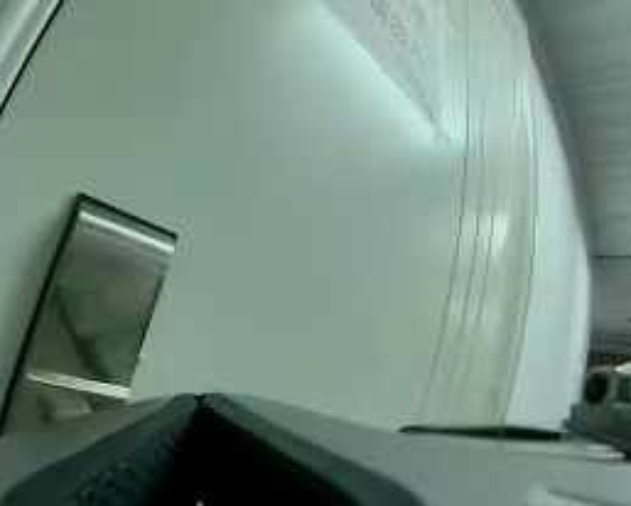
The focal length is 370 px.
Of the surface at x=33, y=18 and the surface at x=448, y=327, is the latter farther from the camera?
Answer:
Yes.
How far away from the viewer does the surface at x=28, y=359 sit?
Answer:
6.2 inches.
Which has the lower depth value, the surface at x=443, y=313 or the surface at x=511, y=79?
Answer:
The surface at x=443, y=313.
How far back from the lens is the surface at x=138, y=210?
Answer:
8.2 inches.
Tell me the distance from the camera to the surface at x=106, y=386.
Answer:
7.7 inches.
